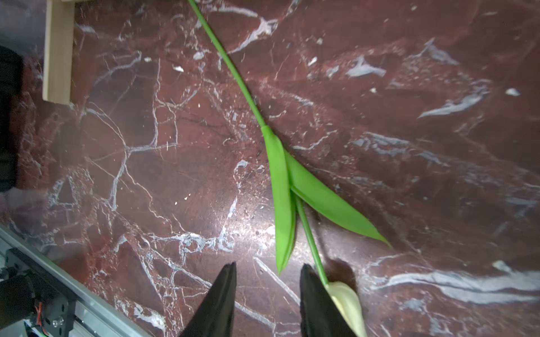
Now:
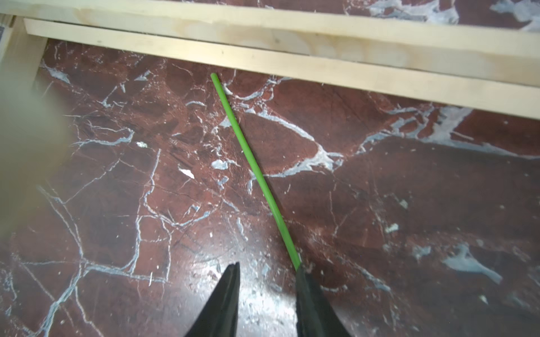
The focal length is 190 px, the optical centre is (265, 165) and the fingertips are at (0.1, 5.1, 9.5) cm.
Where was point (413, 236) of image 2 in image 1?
[326, 62]
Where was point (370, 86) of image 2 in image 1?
out of view
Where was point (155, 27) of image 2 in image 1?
out of view
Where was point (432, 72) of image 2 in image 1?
out of view
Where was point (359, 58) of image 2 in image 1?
out of view
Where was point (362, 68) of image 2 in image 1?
out of view
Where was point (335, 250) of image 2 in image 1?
[277, 89]
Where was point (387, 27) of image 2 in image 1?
out of view
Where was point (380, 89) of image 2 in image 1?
out of view
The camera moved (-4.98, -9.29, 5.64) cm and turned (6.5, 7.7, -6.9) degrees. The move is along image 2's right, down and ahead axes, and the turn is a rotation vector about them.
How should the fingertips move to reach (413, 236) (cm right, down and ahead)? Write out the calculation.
In image 1: (326, 62)
Lens distortion: small, but non-square pixels can throw off triangulation
Estimated depth ≈ 11.0 cm
Right of the camera ≈ 8.6 cm
Down from the camera ≈ 3.8 cm
From the fingertips = (right, down, depth) − fingertips = (8.6, 3.8, 11.0) − (0.1, 5.1, 9.5) = (8.5, -1.3, 1.5) cm
Would the fingertips close on that exact spot? no
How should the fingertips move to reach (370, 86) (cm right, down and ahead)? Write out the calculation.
In image 1: out of view, so can't triangulate
Estimated depth ≈ 10.9 cm
Right of the camera ≈ 6.1 cm
Down from the camera ≈ -4.3 cm
From the fingertips = (right, down, depth) − fingertips = (6.1, -4.3, 10.9) − (0.1, 5.1, 9.5) = (6.0, -9.4, 1.4) cm
Would the fingertips close on that exact spot? no
